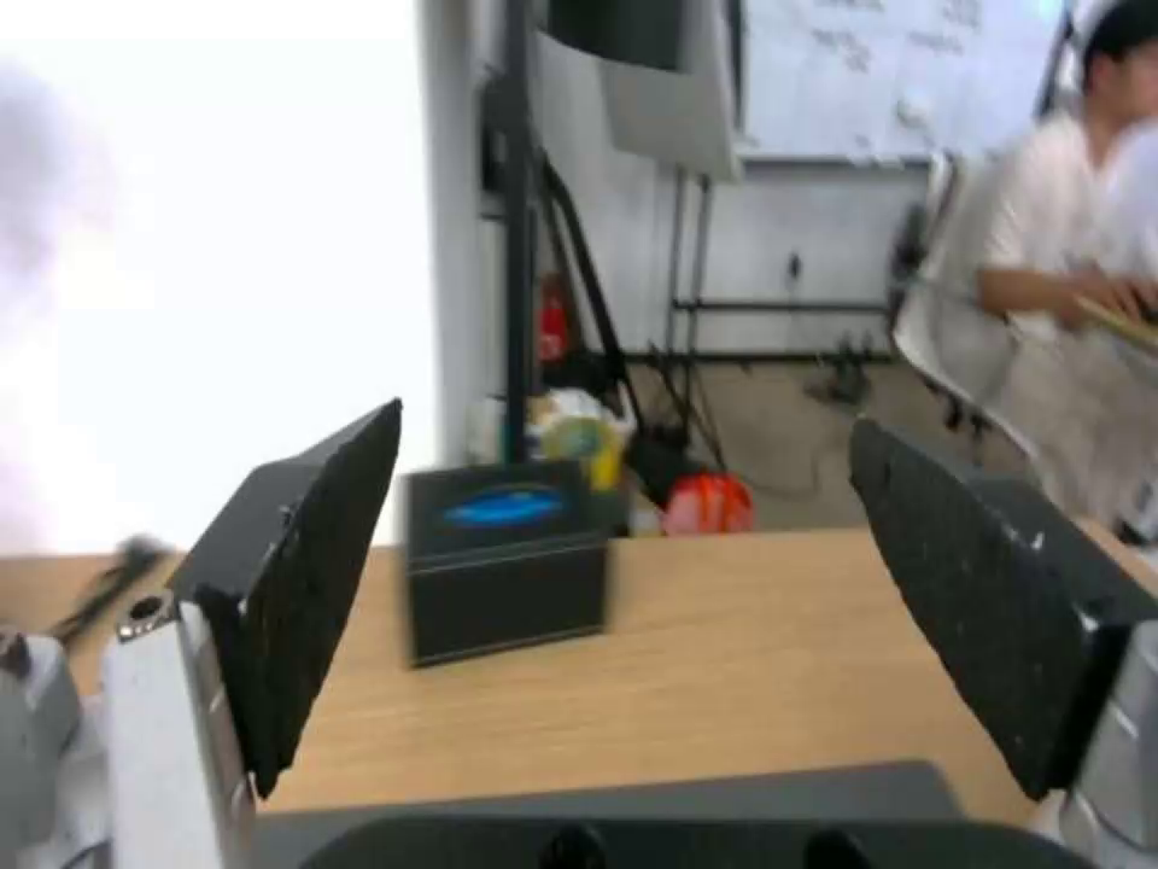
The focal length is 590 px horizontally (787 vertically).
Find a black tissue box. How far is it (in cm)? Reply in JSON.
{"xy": [506, 557], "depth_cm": 55.1}
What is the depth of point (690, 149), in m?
1.64
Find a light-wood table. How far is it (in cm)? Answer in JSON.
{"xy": [749, 675], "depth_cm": 58.3}
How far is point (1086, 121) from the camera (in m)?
1.66
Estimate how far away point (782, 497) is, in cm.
232.5
